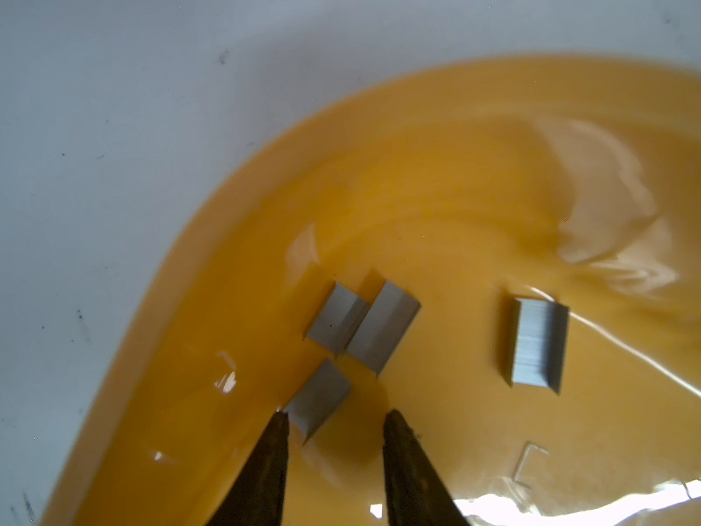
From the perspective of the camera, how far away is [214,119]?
0.106 metres

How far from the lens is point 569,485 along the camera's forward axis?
0.092 meters

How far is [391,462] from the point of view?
8.3 centimetres

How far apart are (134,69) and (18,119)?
0.062m

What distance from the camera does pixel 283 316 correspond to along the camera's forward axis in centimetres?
10.0

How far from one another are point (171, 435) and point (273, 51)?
0.137m

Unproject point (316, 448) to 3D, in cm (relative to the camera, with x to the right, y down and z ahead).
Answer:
(-1.2, 5.9, 10.1)

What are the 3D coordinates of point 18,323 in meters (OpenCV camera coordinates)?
(-0.150, 0.025, 0.125)

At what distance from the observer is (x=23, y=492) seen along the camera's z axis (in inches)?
5.10

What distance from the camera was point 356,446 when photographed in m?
0.100

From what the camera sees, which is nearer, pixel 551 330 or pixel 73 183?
pixel 551 330

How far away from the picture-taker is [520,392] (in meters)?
0.092

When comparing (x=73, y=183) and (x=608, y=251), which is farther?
(x=73, y=183)

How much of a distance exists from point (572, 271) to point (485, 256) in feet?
0.076

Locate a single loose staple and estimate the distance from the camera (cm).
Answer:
(521, 461), 9.3 cm

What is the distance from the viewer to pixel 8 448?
0.425ft

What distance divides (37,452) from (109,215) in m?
0.107
